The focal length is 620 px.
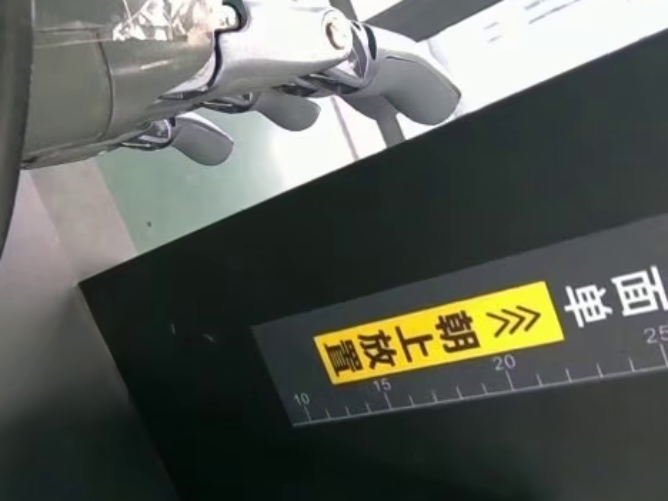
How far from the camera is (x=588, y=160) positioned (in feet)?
0.611

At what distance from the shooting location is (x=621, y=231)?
187 millimetres

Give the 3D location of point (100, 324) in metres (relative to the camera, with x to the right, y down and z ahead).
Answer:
(-0.116, 0.037, 0.298)

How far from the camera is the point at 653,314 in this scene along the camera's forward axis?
0.619 feet

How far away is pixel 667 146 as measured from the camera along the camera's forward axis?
0.579 feet

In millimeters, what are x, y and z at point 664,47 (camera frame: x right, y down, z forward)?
(88, -54, 171)

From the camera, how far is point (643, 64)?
17.4cm

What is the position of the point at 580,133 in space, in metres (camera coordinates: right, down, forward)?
(0.072, -0.034, 0.185)

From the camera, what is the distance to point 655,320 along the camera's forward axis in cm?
18.9

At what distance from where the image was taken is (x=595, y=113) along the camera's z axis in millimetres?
182

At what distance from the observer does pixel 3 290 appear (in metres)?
0.260

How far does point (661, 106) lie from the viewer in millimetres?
175
